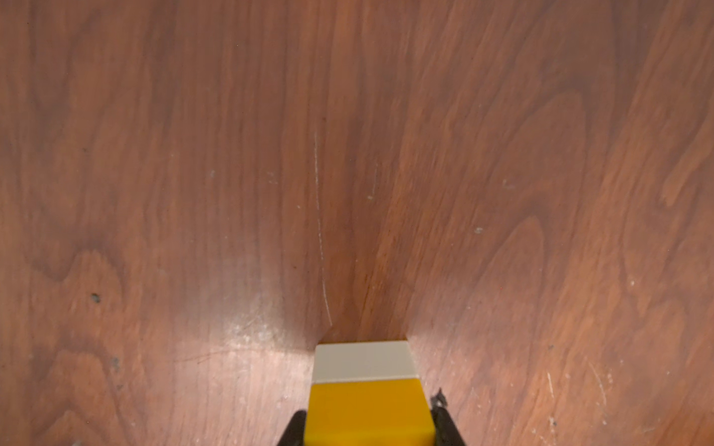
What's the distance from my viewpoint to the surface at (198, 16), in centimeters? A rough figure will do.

9 centimeters

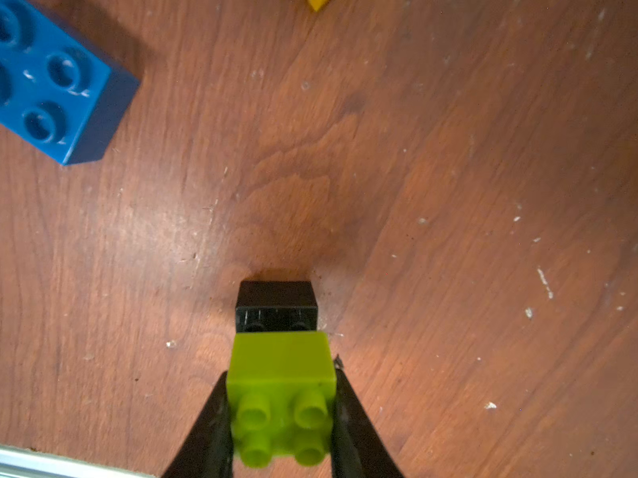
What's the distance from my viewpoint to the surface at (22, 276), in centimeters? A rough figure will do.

10 centimeters

